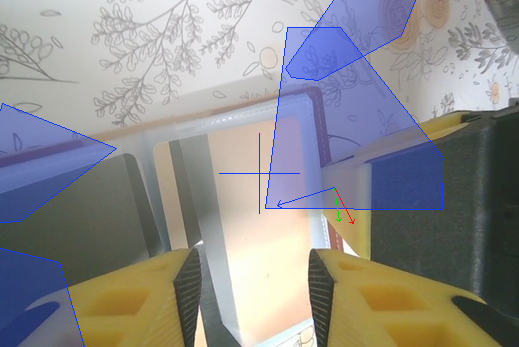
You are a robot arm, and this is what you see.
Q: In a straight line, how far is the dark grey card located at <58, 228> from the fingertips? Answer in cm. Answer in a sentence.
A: The distance from the fingertips to the dark grey card located at <58, 228> is 5.6 centimeters.
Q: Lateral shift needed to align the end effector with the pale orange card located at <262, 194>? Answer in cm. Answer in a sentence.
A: Measured left/right from the fingertips, the pale orange card located at <262, 194> sits 0.4 centimeters right.
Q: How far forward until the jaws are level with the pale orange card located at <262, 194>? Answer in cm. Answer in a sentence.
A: Along where the gripper points, the separation between its tips and the pale orange card located at <262, 194> is 3.9 centimeters.
